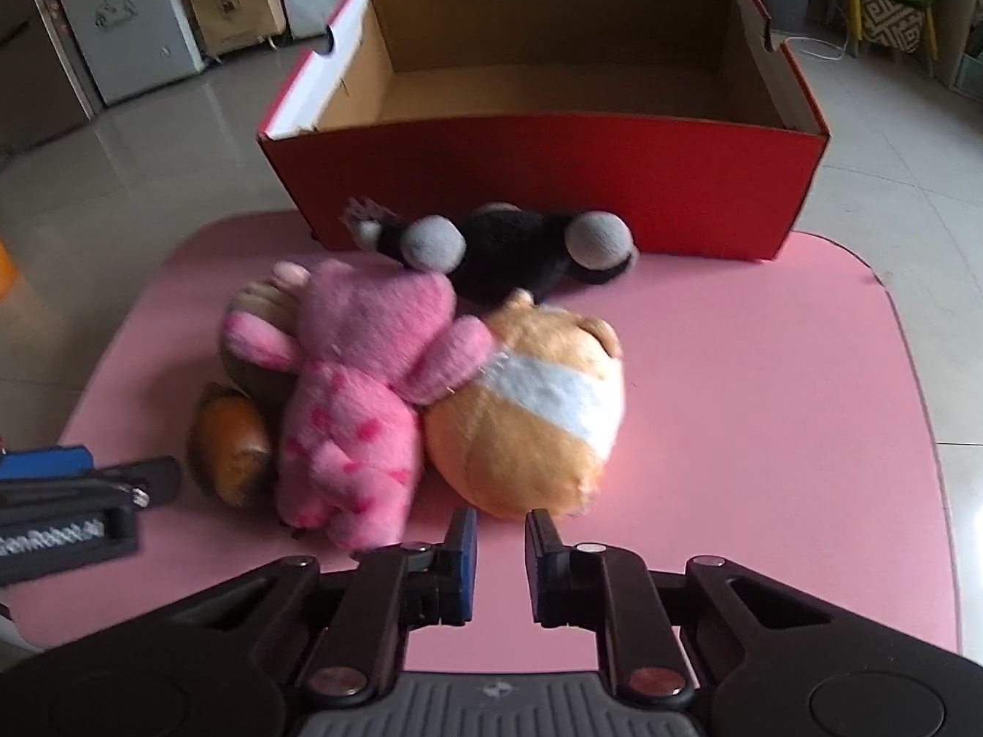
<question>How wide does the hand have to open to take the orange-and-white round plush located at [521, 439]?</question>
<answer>6.5 centimeters</answer>
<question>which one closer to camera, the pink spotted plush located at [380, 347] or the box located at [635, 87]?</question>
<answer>the pink spotted plush</answer>
